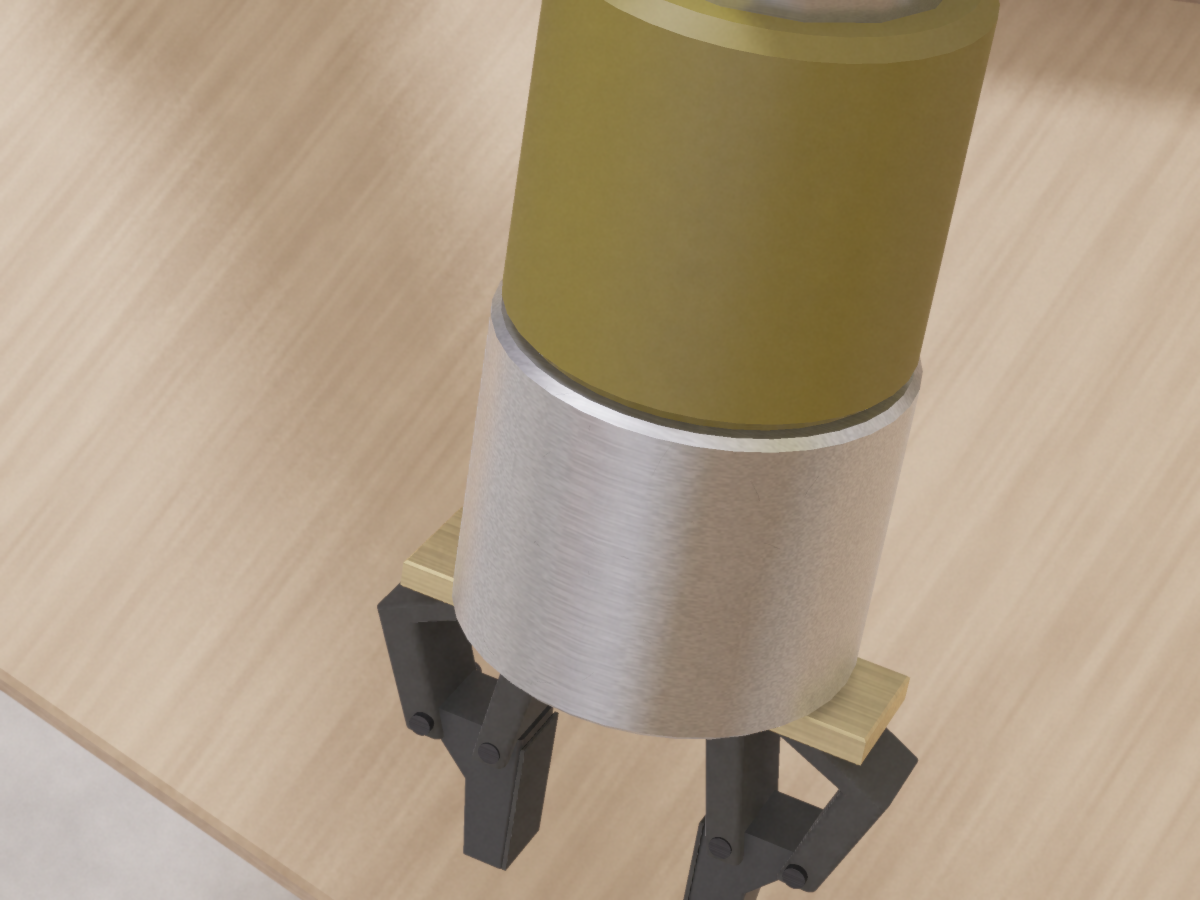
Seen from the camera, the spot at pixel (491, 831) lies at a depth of 558 mm.
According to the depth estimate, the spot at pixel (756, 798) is 534 mm from the camera.
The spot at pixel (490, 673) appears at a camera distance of 703 mm.
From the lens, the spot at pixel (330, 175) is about 746 mm away.
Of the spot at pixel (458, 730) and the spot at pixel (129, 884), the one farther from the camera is the spot at pixel (129, 884).
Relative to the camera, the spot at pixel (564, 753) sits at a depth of 696 mm.
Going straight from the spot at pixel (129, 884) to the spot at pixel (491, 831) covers 1046 mm.
